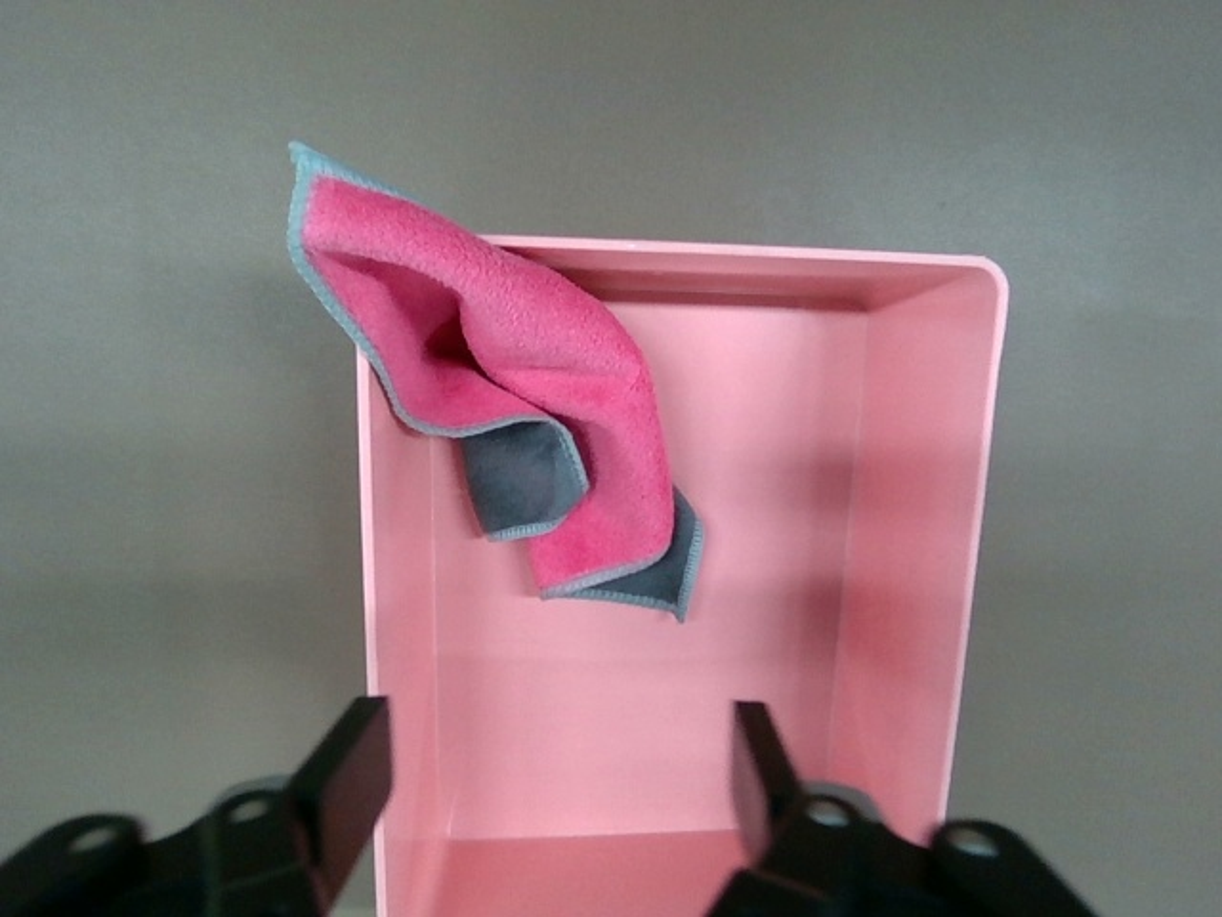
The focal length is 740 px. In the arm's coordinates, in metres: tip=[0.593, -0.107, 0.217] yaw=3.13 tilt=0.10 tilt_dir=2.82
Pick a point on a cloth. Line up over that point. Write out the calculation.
Cloth: at (518, 404)
Where the gripper would land: (551, 528)
Offset right in the image ≈ -0.013 m
Offset up in the image ≈ 0.062 m
Image right, in the arm's axes = (cos(yaw), sin(yaw)) = (cos(3.13), sin(3.13)) = (-1.000, 0.012)
Image up, in the arm's axes = (-sin(yaw), cos(yaw)) = (-0.012, -1.000)
Move = offset right × image right + offset up × image up = -0.013 × (-1.000, 0.012) + 0.062 × (-0.012, -1.000) = (0.012, -0.062) m
New position = tip + move = (0.593, -0.107) + (0.012, -0.062) = (0.605, -0.169) m
Distance to move = √(0.012² + (-0.062)²) = 0.063 m
Lined up to begin with (within 0.02 m)? 0.063 ≥ 0.02, so no
